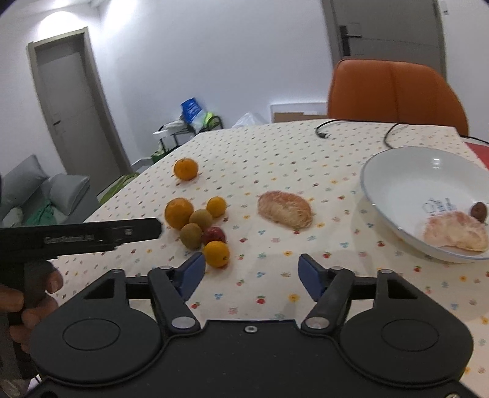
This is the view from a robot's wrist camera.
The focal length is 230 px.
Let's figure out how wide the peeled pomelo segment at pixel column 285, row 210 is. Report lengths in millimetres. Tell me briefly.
That'd be about 37 mm.
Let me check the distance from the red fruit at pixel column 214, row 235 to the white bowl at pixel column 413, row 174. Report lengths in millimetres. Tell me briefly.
approx 261 mm
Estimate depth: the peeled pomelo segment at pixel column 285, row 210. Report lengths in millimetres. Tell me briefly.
It's 245 mm away.
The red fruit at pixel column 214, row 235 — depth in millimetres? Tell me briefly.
Maybe 223 mm.
